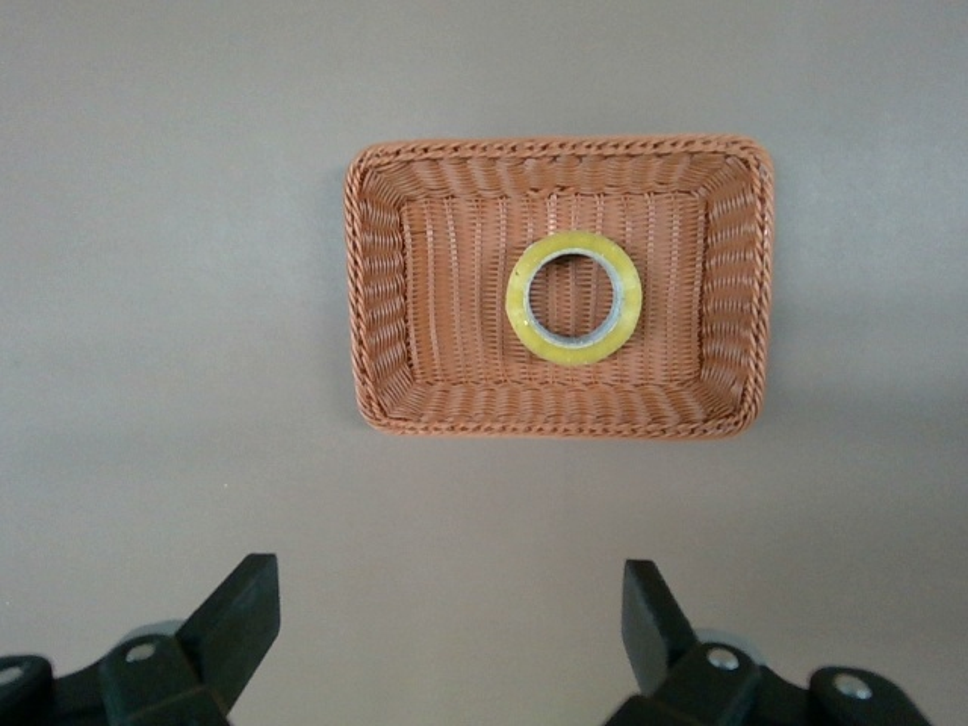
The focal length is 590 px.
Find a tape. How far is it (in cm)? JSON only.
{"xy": [560, 348], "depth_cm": 50.5}
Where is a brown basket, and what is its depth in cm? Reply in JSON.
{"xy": [445, 215], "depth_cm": 53.5}
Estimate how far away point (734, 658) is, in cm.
10.5
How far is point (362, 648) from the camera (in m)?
0.620
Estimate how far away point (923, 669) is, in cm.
57.5
